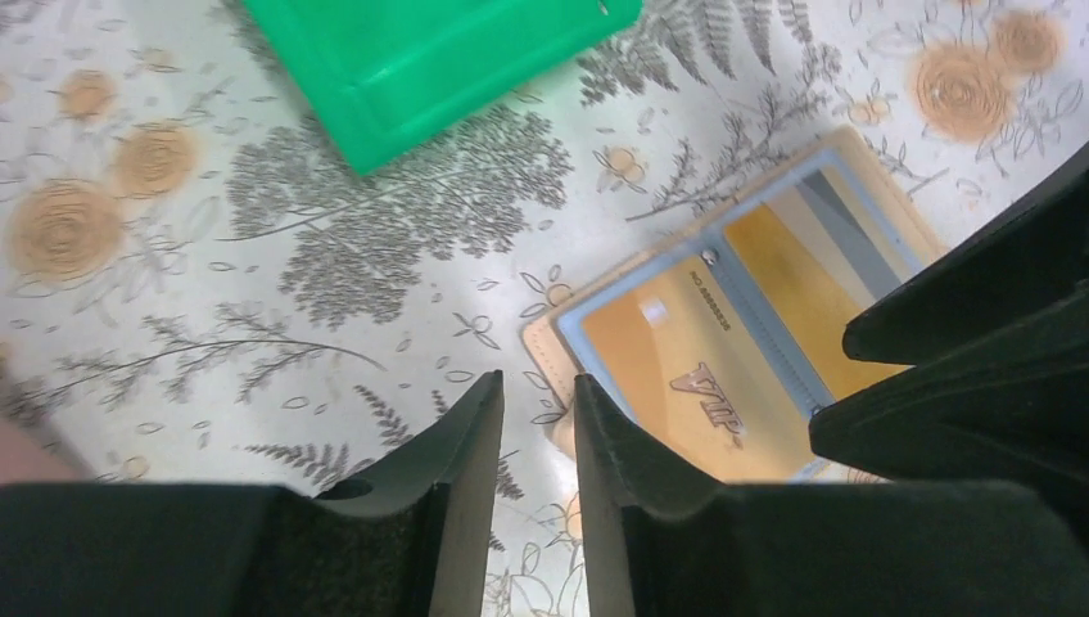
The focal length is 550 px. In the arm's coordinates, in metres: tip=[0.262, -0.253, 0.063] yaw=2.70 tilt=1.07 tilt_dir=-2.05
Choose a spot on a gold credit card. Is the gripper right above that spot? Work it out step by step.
Gold credit card: pixel (705, 395)
Spot straight below the gripper: (531, 394)
Offset right in the picture: about 0.066 m
Offset up in the picture: about 0.000 m
Picture right, in the arm's axes = (cos(yaw), sin(yaw)) = (cos(2.70), sin(2.70)) = (-0.904, 0.427)
Picture up, in the arm's axes = (-sin(yaw), cos(yaw)) = (-0.427, -0.904)
Move = offset right * picture right + offset up * picture up = 0.066 * (-0.904, 0.427) + 0.000 * (-0.427, -0.904) = (-0.060, 0.028) m
Target = tip + move = (0.262, -0.253) + (-0.060, 0.028) = (0.202, -0.225) m
Distance to move = sqrt((-0.060)^2 + 0.028^2) = 0.066 m
Lined up (within 0.02 m)? 0.066 >= 0.02, so no
